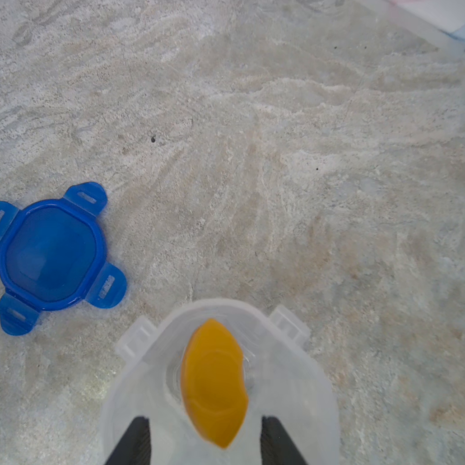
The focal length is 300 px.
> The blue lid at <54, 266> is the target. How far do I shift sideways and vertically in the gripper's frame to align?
12.9cm to the left, then 2.7cm down.
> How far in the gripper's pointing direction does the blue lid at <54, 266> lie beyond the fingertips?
Approximately 15.6cm.
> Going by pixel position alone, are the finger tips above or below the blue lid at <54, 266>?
Below.
